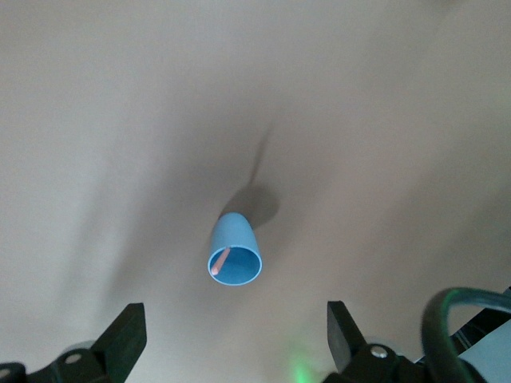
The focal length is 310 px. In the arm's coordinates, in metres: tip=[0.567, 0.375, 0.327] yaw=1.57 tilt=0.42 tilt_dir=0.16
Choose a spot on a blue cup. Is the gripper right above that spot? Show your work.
Blue cup: at (233, 233)
Where the gripper would land: (231, 120)
Offset right in the image ≈ -0.004 m
Offset up in the image ≈ -0.145 m
Image right, in the arm's axes = (cos(yaw), sin(yaw)) = (cos(1.57), sin(1.57)) = (0.001, 1.000)
Image up, in the arm's axes = (-sin(yaw), cos(yaw)) = (-1.000, 0.001)
Move = offset right × image right + offset up × image up = -0.004 × (0.001, 1.000) + (-0.145) × (-1.000, 0.001) = (0.145, -0.004) m
New position = tip + move = (0.567, 0.375) + (0.145, -0.004) = (0.712, 0.371) m
Distance to move = √(0.145² + (-0.004)²) = 0.145 m
Lined up (within 0.02 m)? 0.145 ≥ 0.02, so no
